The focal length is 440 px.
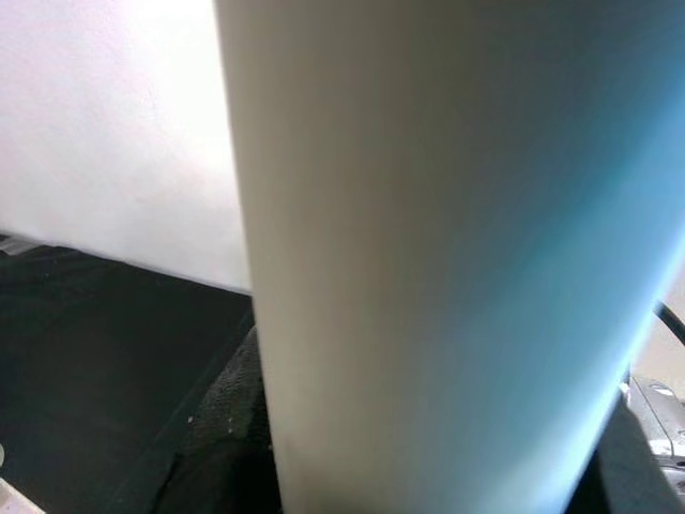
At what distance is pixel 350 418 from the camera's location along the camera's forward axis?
61 mm

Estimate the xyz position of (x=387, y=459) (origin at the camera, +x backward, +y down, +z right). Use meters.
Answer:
(-0.063, 0.030, 0.006)

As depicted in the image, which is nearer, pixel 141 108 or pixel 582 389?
pixel 582 389

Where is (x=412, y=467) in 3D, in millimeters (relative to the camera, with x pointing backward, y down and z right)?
(-62, 31, 10)

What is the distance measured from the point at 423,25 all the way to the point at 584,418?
0.190 ft

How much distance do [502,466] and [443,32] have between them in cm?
5.8

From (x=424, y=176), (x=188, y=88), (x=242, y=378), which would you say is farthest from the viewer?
(x=188, y=88)

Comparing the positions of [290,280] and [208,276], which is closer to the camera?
[290,280]

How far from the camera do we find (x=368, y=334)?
57 millimetres

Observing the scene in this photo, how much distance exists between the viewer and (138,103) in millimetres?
395

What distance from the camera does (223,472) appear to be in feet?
0.203

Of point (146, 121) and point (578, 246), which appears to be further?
point (146, 121)

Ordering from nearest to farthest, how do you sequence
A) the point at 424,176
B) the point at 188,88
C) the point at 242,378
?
the point at 424,176, the point at 242,378, the point at 188,88

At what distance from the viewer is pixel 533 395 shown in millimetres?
58

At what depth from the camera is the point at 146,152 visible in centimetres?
42.1

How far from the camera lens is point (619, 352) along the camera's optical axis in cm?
6.1

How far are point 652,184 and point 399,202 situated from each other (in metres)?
0.028

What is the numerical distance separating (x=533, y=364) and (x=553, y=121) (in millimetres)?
31

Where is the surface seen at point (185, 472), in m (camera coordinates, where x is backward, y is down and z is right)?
(-0.062, 0.032, -0.023)

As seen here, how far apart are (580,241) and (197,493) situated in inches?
2.38

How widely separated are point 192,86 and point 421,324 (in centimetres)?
38.3

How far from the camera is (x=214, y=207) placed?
0.435 m

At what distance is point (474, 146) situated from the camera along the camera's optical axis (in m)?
0.047
